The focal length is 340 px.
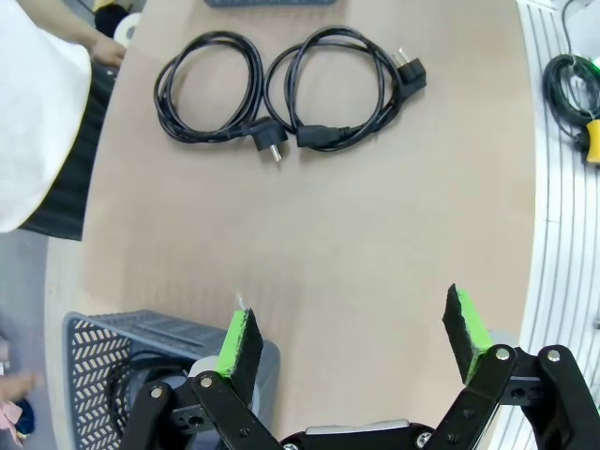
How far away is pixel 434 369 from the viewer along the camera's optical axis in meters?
0.35

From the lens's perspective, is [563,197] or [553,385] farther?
[563,197]

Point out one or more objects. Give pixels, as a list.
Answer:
- dark cable (132, 376)

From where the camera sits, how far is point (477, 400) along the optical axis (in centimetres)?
7.3

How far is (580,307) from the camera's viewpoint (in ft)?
1.44

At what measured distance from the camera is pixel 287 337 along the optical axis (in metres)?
0.37

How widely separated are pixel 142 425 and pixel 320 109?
14.70 inches

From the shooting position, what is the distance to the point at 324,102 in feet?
1.27

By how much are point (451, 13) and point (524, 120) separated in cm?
17.8

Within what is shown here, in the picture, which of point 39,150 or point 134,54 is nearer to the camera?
point 39,150

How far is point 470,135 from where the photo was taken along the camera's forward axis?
35.8 centimetres

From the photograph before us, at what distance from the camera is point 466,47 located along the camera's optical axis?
1.194 feet

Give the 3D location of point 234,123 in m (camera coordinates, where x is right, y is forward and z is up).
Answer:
(-0.079, 0.384, 0.127)

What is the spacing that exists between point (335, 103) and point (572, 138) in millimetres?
451

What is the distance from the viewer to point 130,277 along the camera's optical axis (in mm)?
411

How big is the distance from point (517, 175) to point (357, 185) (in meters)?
0.20

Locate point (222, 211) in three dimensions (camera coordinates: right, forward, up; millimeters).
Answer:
(-93, 397, 23)
